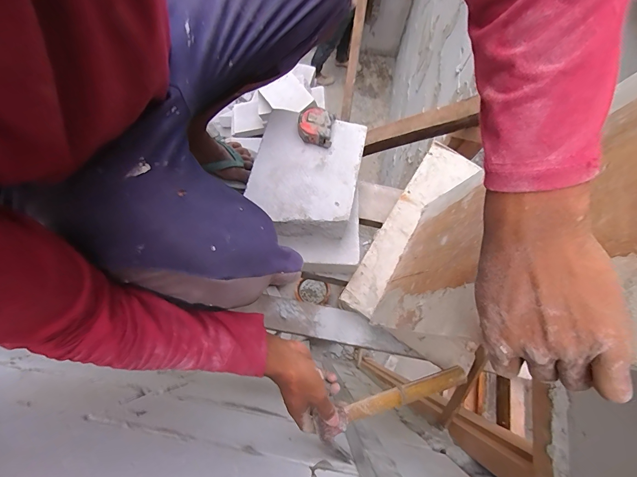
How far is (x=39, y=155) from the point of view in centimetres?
23.7

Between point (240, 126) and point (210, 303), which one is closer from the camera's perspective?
point (210, 303)

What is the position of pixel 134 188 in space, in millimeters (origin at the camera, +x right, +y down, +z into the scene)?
(-190, -52, 335)

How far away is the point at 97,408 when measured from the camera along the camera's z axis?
1.665ft

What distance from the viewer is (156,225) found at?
32.4cm

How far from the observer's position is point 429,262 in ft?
1.81

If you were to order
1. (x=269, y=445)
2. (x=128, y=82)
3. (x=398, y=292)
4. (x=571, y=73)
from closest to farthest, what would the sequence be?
(x=571, y=73), (x=128, y=82), (x=269, y=445), (x=398, y=292)

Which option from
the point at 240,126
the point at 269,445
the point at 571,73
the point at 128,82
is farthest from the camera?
the point at 240,126

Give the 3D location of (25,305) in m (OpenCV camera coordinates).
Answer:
(-0.239, 0.054, 0.265)

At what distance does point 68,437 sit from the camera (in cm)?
40.2

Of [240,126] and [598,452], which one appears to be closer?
[598,452]

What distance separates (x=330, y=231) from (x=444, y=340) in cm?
33.5

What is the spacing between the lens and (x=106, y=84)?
265mm

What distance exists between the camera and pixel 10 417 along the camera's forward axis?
1.411 ft

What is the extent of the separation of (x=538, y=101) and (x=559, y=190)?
0.05 m

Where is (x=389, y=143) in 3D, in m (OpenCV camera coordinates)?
(0.217, -0.290, 0.988)

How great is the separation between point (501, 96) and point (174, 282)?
311 millimetres

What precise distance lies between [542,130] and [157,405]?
0.68 m

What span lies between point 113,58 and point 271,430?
1.867 feet

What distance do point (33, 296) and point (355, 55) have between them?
2134 mm

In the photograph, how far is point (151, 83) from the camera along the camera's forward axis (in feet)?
1.06

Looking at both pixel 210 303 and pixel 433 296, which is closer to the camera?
pixel 210 303

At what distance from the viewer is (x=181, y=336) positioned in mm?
378
